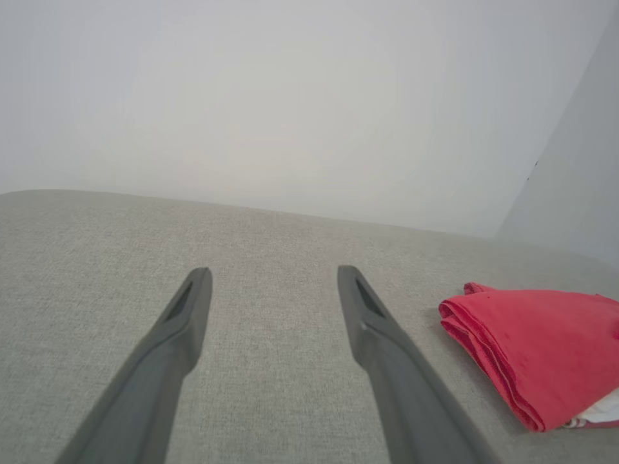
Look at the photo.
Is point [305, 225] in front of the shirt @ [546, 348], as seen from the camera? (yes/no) no
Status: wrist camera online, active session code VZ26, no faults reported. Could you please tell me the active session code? The active session code is VZ26.
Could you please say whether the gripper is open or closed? It is open
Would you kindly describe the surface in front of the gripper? It is a flat, grey, carpet-like surface with a pale wall behind it.
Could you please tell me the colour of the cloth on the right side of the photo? Mostly red
